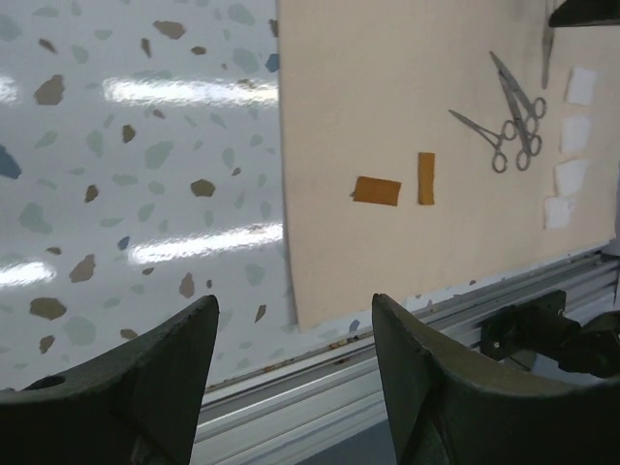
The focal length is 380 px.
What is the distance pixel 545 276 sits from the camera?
590 mm

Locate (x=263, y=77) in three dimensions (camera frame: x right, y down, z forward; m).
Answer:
(-0.043, -0.128, 0.303)

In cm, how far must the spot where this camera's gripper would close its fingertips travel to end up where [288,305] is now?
21.2

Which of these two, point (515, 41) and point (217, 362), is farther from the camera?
point (515, 41)

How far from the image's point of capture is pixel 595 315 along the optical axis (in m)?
0.692

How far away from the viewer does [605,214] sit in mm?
645

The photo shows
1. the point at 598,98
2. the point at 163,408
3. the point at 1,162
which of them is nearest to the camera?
the point at 163,408

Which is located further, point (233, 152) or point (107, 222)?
point (233, 152)

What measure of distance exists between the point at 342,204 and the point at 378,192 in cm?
4.4

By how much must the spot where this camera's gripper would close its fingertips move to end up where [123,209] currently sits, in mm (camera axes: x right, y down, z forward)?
(-131, -43, 123)

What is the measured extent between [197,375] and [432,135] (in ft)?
1.189

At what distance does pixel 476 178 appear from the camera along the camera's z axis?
453 mm

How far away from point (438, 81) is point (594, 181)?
1.278 ft

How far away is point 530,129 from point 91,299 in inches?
20.75

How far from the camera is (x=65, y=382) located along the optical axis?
2.76 inches

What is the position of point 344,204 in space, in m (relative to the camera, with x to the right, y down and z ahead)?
(0.027, -0.030, 0.364)

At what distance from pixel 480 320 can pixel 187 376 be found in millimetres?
494

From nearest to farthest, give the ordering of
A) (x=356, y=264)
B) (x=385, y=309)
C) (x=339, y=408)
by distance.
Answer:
1. (x=385, y=309)
2. (x=356, y=264)
3. (x=339, y=408)

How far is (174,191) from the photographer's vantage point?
286mm

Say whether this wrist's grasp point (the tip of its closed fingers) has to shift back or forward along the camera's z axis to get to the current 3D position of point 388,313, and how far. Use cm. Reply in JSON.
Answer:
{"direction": "back", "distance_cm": 2.9}

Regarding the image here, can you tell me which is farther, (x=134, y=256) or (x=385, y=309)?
(x=134, y=256)

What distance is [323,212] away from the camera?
1.159 ft

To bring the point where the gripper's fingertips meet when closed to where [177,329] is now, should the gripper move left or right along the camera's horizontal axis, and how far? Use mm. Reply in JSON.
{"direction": "left", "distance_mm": 30}

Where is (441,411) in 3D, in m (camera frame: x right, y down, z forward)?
(0.024, 0.034, 0.073)

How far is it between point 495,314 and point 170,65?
1.659 feet

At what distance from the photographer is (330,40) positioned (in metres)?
0.324

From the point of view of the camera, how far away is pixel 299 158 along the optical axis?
1.087ft
